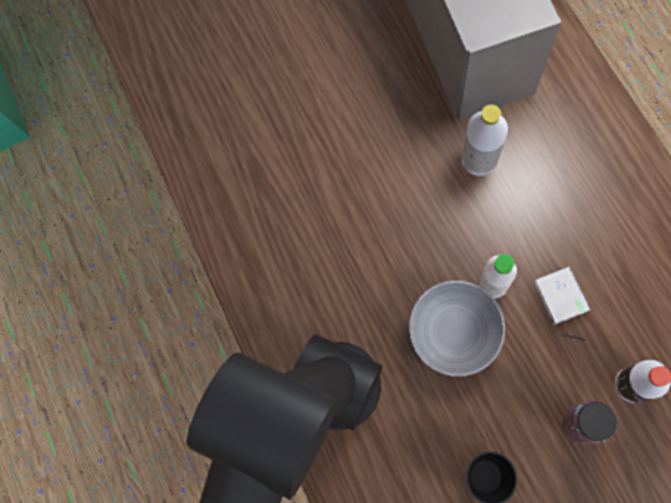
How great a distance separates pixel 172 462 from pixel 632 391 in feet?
3.78

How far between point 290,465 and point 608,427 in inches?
24.21

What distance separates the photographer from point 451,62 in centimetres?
135.0

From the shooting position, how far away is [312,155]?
1.48 meters

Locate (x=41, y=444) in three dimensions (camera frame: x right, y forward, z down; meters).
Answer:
(-0.705, 2.008, 0.464)

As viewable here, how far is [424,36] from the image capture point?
58.62 inches

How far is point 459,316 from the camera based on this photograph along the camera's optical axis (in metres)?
1.38

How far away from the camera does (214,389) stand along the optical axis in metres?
0.81

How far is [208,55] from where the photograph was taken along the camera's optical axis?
5.073 ft

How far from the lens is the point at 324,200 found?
4.771 ft

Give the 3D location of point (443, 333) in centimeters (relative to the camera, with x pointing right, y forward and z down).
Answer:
(18.7, 137.4, 13.9)

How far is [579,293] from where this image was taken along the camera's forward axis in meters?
1.35

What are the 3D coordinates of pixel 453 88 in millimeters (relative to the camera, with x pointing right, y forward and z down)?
(212, 1401, -291)

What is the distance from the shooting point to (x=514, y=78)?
1367mm
